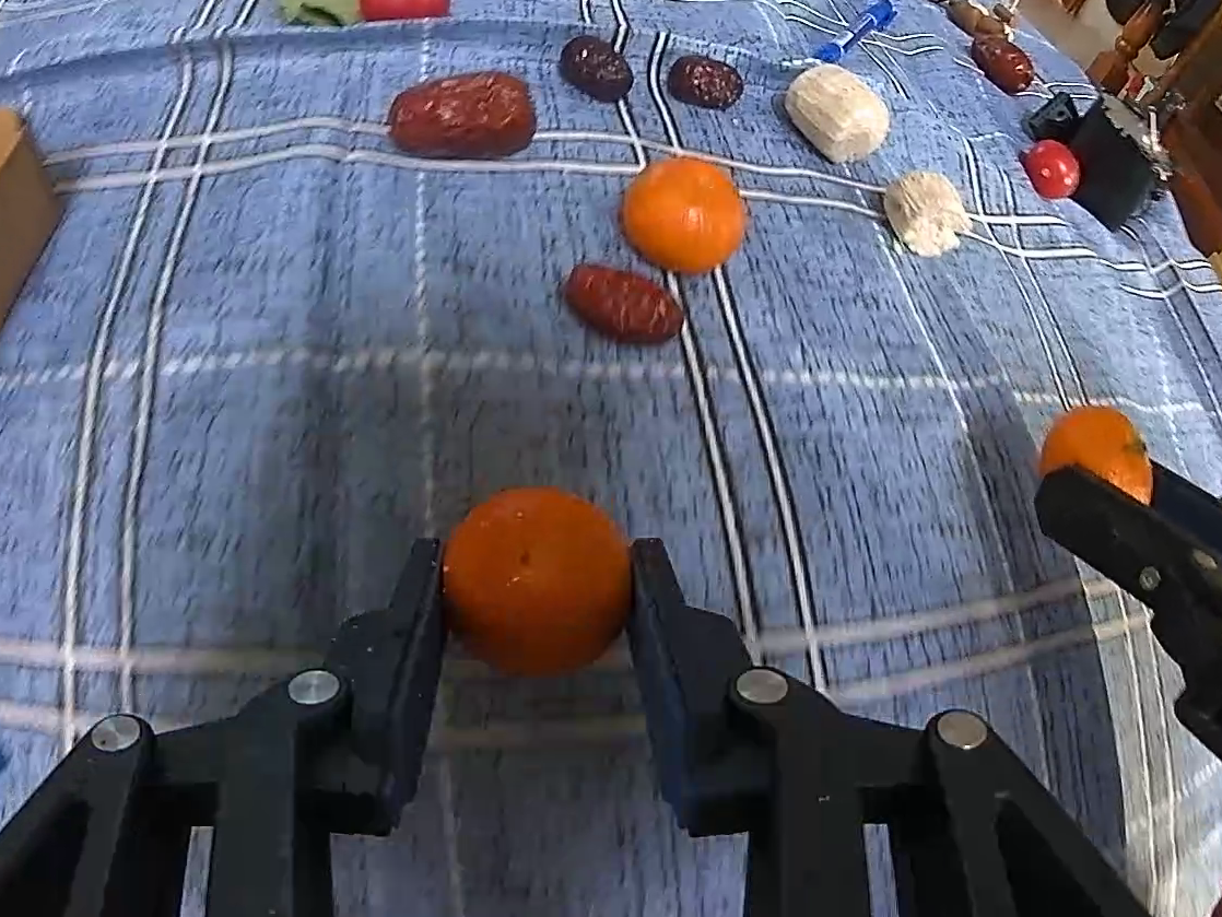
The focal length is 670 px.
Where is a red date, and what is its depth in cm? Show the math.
Pixel: (617, 304)
Endpoints: (567, 277), (678, 332)
Span in pixels = √((678 − 567)² + (332 − 277)²) = 124 px
True span ≈ 3.1 cm
Depth = focal length × true span / span in pixels = 670 × 3.1 / 124 = 16.8 cm
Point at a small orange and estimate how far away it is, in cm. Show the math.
Pixel: (538, 571)
Endpoints: (444, 581), (631, 581)
Span in pixels = 631 − 444 = 187 px
True span ≈ 3.0 cm
Depth = focal length × true span / span in pixels = 670 × 3.0 / 187 = 10.7 cm
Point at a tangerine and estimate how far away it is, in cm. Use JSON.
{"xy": [1096, 437], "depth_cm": 12.1}
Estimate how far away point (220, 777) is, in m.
0.062
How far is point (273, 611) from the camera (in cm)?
12.4
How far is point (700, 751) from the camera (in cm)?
6.8
